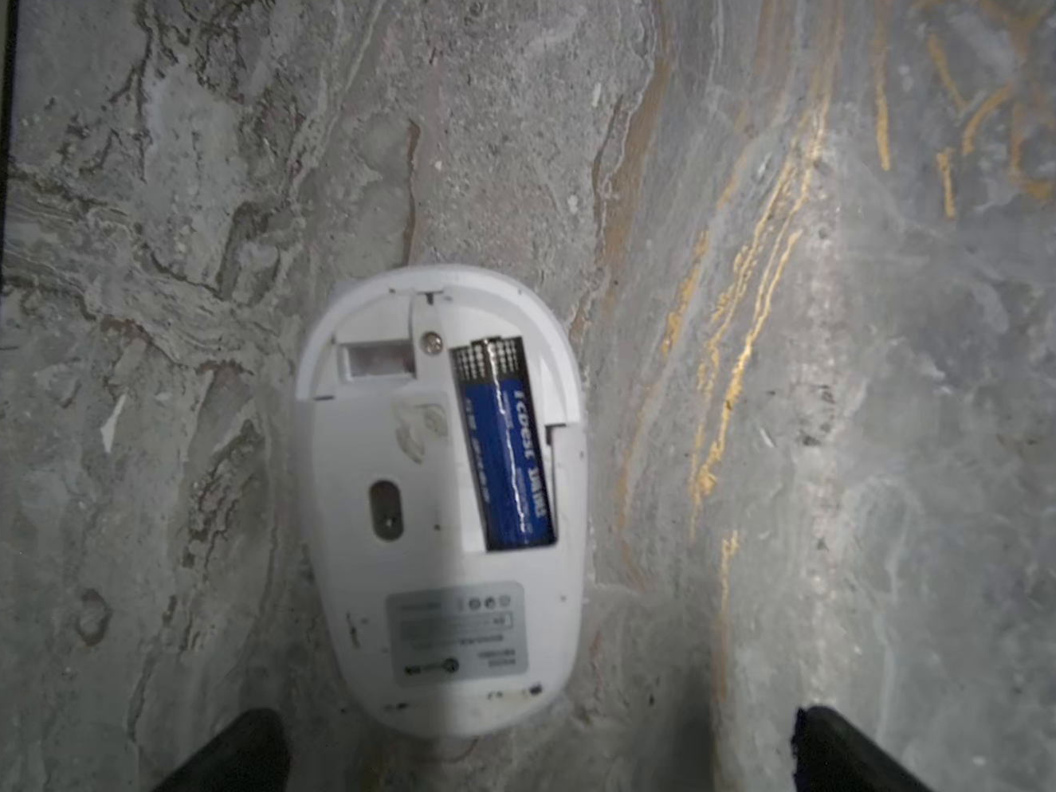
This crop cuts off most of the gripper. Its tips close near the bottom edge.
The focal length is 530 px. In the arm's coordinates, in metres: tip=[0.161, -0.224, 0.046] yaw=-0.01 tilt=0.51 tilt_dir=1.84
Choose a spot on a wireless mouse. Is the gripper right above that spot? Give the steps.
Wireless mouse: pixel (432, 543)
Going straight down, the gripper lands at: (559, 689)
Gap right in the image ~ -0.024 m
Gap up in the image ~ 0.031 m
Image right, in the arm's axes = (cos(yaw), sin(yaw)) = (cos(-0.01), sin(-0.01)) = (1.000, -0.010)
Image up, in the arm's axes = (-sin(yaw), cos(yaw)) = (0.010, 1.000)
Move = gap right * image right + gap up * image up = -0.024 * (1.000, -0.010) + 0.031 * (0.010, 1.000) = (-0.024, 0.031) m
New position = tip + move = (0.161, -0.224) + (-0.024, 0.031) = (0.137, -0.193) m
Distance to move = sqrt((-0.024)**2 + 0.031**2) = 0.039 m
Lined up (within 0.02 m)? 0.039 >= 0.02, so no
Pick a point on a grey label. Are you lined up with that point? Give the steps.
Grey label: pixel (457, 633)
Going straight down, the gripper lands at: (559, 689)
Gap right in the image ~ -0.020 m
Gap up in the image ~ 0.013 m
Image right, in the arm's axes = (cos(yaw), sin(yaw)) = (cos(-0.01), sin(-0.01)) = (1.000, -0.010)
Image up, in the arm's axes = (-sin(yaw), cos(yaw)) = (0.010, 1.000)
Move = gap right * image right + gap up * image up = -0.020 * (1.000, -0.010) + 0.013 * (0.010, 1.000) = (-0.020, 0.013) m
New position = tip + move = (0.161, -0.224) + (-0.020, 0.013) = (0.141, -0.211) m
Distance to move = sqrt((-0.020)**2 + 0.013**2) = 0.024 m
Lined up (within 0.02 m)? 0.024 >= 0.02, so no
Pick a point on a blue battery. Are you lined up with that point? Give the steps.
Blue battery: pixel (504, 445)
Going straight down, the gripper lands at: (559, 689)
Gap right in the image ~ -0.009 m
Gap up in the image ~ 0.050 m
Image right, in the arm's axes = (cos(yaw), sin(yaw)) = (cos(-0.01), sin(-0.01)) = (1.000, -0.010)
Image up, in the arm's axes = (-sin(yaw), cos(yaw)) = (0.010, 1.000)
Move = gap right * image right + gap up * image up = -0.009 * (1.000, -0.010) + 0.050 * (0.010, 1.000) = (-0.008, 0.050) m
New position = tip + move = (0.161, -0.224) + (-0.008, 0.050) = (0.153, -0.174) m
Distance to move = sqrt((-0.008)**2 + 0.050**2) = 0.051 m
Lined up (within 0.02 m)? 0.051 >= 0.02, so no
